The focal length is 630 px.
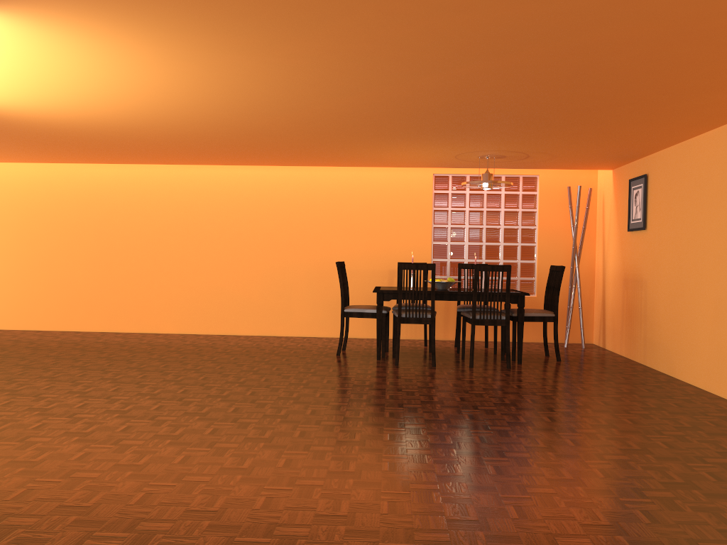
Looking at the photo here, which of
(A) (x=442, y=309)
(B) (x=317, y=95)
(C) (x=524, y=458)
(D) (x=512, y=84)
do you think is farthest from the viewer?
(A) (x=442, y=309)

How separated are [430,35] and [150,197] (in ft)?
15.8

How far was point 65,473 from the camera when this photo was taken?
236 cm

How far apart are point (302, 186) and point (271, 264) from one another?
2.84 ft

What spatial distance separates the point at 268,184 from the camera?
6554 millimetres

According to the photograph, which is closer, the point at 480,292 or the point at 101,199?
the point at 480,292

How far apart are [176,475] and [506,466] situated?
129 cm

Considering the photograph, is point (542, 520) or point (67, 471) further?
point (67, 471)

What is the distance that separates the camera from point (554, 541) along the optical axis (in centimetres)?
186

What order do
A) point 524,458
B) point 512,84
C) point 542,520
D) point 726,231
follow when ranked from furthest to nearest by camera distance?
point 726,231 > point 512,84 > point 524,458 > point 542,520

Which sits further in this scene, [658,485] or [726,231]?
[726,231]

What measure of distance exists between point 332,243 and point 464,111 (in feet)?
9.93

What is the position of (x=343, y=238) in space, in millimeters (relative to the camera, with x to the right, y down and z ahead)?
(-210, -350, 6534)

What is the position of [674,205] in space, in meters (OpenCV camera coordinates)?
(2.30, -0.50, 4.67)

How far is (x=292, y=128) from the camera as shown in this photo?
4.34 m

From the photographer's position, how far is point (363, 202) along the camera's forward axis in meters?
6.51

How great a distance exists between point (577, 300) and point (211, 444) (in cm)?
468

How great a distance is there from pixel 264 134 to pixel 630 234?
326 centimetres

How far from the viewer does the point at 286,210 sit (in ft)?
21.5

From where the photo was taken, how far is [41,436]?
283 centimetres

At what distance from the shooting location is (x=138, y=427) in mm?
3010

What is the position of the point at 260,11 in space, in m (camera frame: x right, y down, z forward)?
(-0.37, -0.94, 2.28)

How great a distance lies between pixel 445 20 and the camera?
7.65 feet
